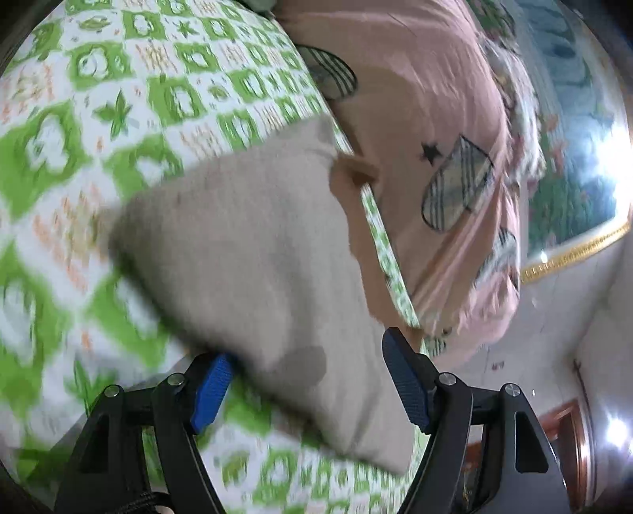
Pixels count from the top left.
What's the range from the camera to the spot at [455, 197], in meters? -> That's 0.413 m.
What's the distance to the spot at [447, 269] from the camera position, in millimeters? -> The spot at [447, 269] sits about 535 mm away.
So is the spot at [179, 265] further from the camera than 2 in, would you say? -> yes
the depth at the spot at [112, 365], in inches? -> It's roughly 2.4 in from the lens.
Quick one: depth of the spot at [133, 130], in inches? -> The spot at [133, 130] sits about 3.3 in away.
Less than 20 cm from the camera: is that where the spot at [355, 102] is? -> no
